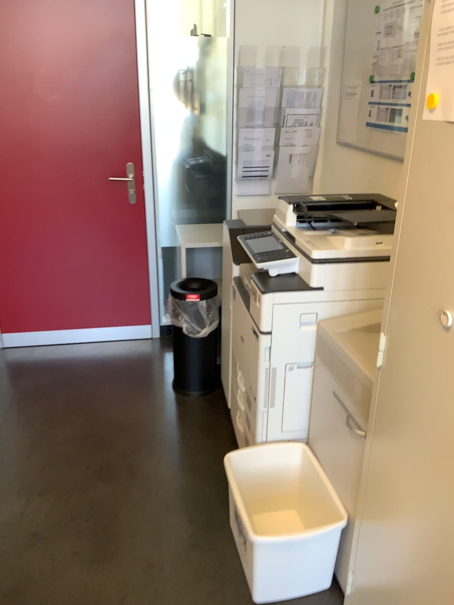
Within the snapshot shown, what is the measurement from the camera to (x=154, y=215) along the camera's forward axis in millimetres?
3145

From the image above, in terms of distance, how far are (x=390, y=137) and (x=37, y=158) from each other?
1.91 meters

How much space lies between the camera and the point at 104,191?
2.99 metres

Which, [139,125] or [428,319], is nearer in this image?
[428,319]

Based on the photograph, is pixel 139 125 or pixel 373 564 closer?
pixel 373 564

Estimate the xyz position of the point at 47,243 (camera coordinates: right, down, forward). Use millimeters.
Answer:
(-1083, -318, 3053)

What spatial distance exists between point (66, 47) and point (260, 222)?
4.78ft

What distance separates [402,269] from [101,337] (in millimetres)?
2556

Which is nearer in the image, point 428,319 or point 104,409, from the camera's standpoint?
point 428,319

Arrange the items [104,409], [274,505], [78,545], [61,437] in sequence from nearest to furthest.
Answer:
[78,545]
[274,505]
[61,437]
[104,409]

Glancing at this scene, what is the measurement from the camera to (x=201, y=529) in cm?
190

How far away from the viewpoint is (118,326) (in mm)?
3350

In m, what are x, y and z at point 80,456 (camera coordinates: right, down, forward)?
(-0.66, 0.72, 2.27)

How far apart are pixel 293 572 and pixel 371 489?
1.62 ft

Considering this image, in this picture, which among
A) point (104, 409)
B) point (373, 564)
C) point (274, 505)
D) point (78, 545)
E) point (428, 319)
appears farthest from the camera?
point (104, 409)

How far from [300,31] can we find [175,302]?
168 cm

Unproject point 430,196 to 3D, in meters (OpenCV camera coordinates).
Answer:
(0.39, -0.19, 0.97)

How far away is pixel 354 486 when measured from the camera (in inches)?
60.0

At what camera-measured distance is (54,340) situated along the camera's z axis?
328 centimetres

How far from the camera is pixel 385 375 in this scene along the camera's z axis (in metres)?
1.22

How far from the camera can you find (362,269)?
1.74 m

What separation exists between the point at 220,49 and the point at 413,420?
2.47 metres

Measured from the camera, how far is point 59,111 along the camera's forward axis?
110 inches
